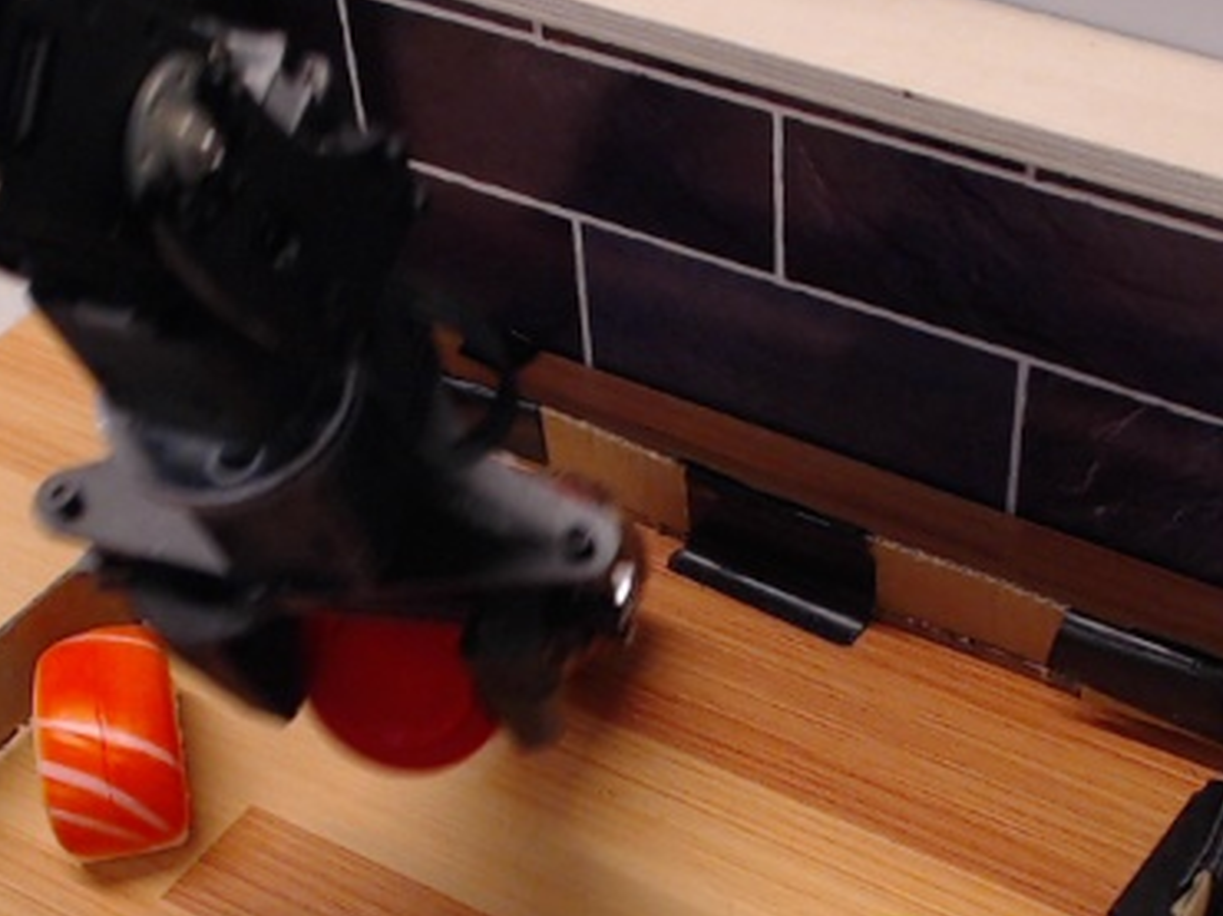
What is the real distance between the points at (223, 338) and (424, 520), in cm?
7.5
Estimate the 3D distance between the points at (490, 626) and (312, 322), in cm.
8.4
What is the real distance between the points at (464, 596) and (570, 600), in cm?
1.9
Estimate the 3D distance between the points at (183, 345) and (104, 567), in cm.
10.7
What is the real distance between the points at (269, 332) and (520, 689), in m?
0.110
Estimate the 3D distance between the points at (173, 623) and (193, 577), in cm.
0.9
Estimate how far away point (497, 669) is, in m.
0.351
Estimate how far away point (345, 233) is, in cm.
27.2
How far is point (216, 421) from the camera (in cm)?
28.5
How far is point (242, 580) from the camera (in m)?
0.357
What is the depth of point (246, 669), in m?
0.372
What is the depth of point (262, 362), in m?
0.276
